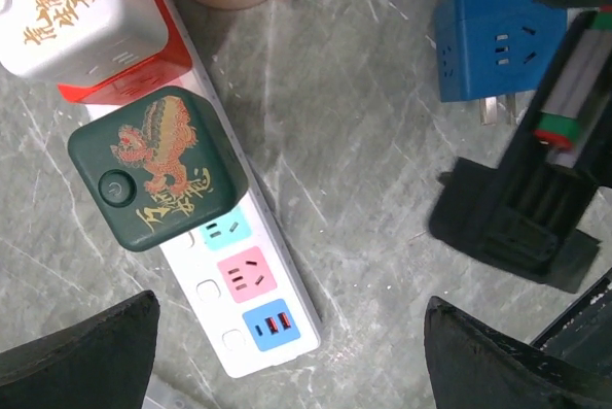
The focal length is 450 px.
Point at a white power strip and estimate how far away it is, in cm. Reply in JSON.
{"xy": [260, 329], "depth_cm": 32.6}
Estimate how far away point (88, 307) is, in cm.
36.4
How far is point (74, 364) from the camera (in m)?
0.094
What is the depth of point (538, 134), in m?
0.099
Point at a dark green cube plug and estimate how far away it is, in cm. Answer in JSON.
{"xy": [154, 159], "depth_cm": 18.1}
